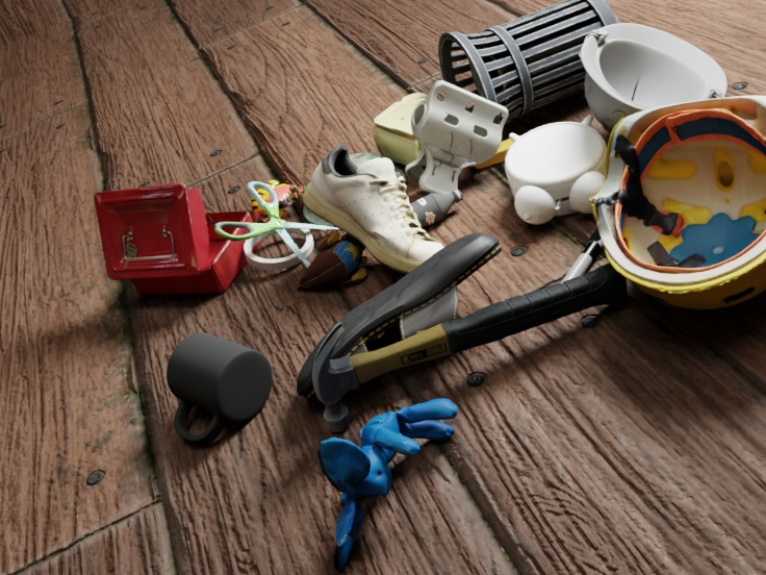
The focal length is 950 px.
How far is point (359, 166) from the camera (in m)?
1.334
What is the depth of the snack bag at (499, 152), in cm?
131.7
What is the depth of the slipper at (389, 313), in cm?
101.8
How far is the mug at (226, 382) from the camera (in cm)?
102.8
